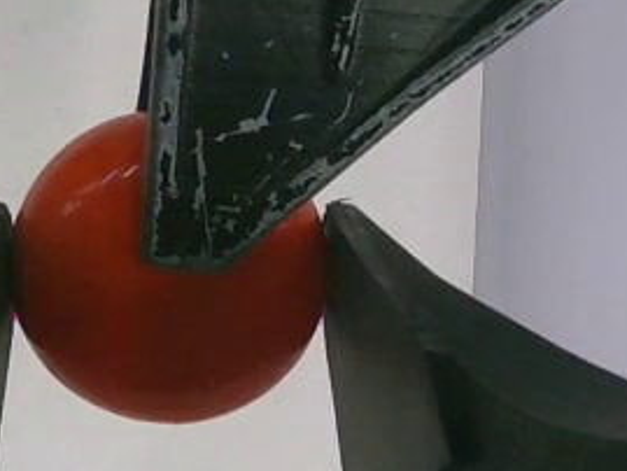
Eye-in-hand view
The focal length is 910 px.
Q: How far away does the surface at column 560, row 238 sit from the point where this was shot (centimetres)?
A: 67.2 cm
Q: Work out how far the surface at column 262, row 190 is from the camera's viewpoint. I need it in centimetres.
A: 12.4 cm
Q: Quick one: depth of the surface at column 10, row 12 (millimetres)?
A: 376 mm
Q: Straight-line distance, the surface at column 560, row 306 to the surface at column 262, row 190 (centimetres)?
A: 57.6 cm
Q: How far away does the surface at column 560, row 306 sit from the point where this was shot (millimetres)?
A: 671 mm
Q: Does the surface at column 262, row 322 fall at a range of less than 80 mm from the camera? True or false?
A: false
